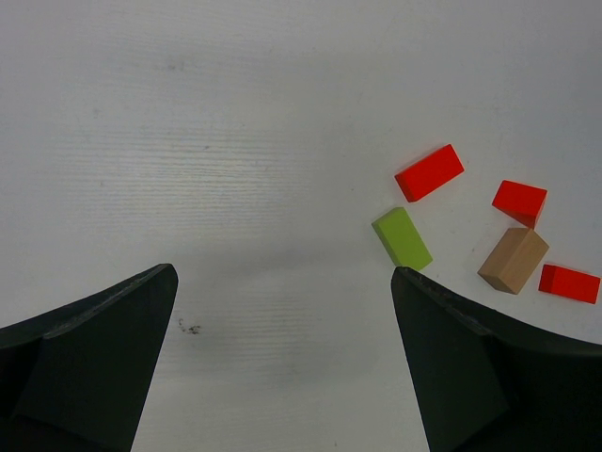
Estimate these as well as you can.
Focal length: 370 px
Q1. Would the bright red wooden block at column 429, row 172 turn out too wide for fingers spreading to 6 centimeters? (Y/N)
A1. N.

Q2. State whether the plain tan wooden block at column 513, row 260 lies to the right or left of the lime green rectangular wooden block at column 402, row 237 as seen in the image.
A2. Right.

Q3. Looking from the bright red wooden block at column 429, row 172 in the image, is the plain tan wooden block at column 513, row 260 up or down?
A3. Down.

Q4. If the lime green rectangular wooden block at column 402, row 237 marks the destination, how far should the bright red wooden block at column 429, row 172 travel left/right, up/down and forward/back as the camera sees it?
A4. Left by 2.2 centimeters / down by 5.0 centimeters / back by 0.4 centimeters.

